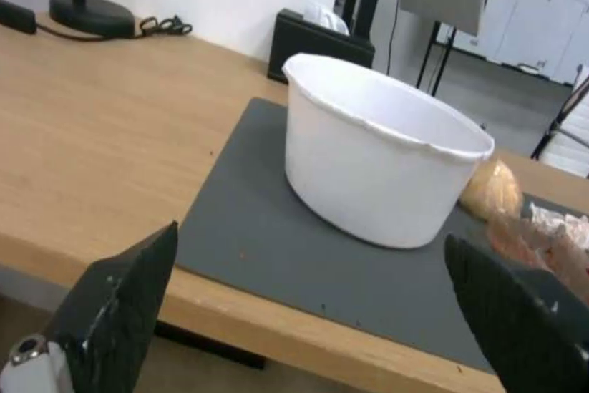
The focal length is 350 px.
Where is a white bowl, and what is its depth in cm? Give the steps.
Position in the image: (382, 158)
Edges: (287, 113), (456, 197)
Span in pixels = sqrt((456 - 287)^2 + (197 - 113)^2) = 189 px
Actual span: about 18.5 cm
Depth = focal length * actual span / span in pixels = 350 * 18.5 / 189 = 34.3 cm
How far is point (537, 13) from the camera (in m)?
2.46
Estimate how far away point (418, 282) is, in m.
0.34
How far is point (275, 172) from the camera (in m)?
0.42
